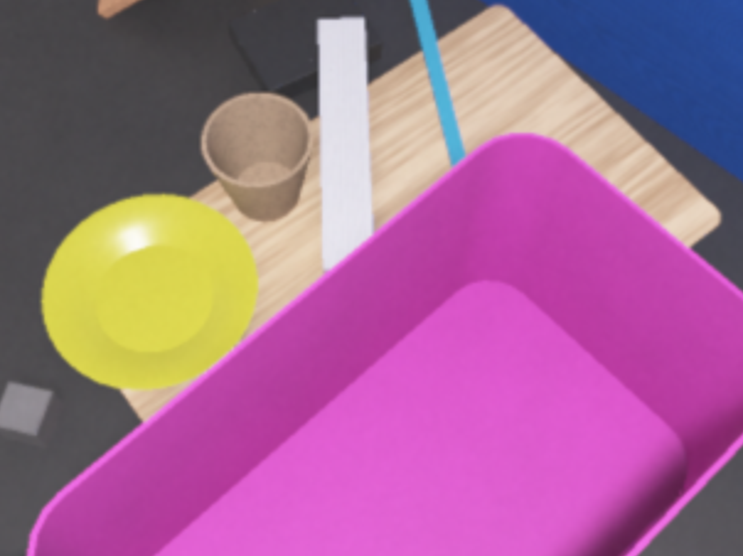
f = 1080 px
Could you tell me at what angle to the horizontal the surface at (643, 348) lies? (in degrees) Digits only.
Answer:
90
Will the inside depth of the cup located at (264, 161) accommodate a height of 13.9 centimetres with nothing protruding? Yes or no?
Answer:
No.
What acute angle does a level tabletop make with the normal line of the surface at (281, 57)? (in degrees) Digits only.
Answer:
90
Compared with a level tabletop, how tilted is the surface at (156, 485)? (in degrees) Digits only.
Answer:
90
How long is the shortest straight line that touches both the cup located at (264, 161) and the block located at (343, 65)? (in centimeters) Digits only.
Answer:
0.7
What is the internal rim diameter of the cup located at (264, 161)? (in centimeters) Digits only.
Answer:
6.9
